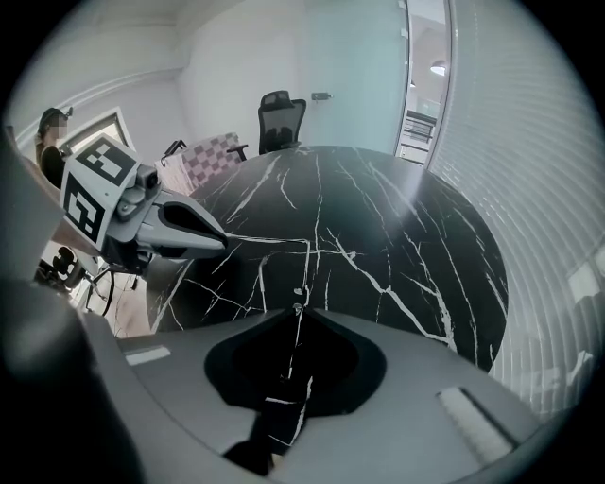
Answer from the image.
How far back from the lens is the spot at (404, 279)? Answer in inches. 6 inches
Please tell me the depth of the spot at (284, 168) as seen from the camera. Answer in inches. 16 inches
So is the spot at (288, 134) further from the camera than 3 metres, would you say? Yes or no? no
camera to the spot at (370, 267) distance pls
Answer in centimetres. 17 centimetres
